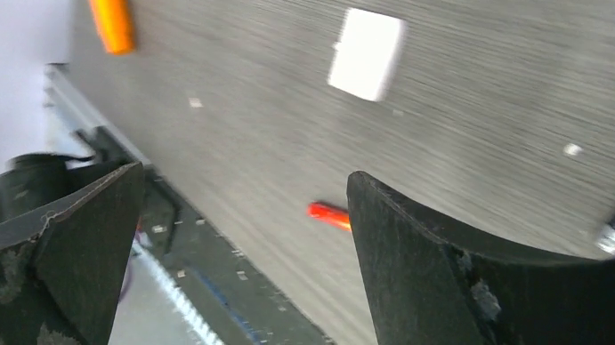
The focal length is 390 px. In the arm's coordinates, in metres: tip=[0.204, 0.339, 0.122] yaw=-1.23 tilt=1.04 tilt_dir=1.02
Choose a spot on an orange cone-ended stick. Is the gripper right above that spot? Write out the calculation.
Orange cone-ended stick: pixel (111, 28)
Where the gripper would land: (388, 142)
Gap right in the picture ≈ -0.306 m
Gap up in the picture ≈ 0.087 m
Picture right, in the arm's axes = (cos(yaw), sin(yaw)) = (cos(-1.23), sin(-1.23)) = (0.334, -0.942)
Picture up, in the arm's axes = (-sin(yaw), cos(yaw)) = (0.942, 0.334)
Move = gap right × picture right + gap up × picture up = -0.306 × (0.334, -0.942) + 0.087 × (0.942, 0.334) = (-0.020, 0.317) m
Goal = tip + move = (0.204, 0.339) + (-0.020, 0.317) = (0.184, 0.656) m
Length of the move = √((-0.020)² + 0.317²) = 0.318 m
Lined up (within 0.02 m)? 0.318 ≥ 0.02, so no
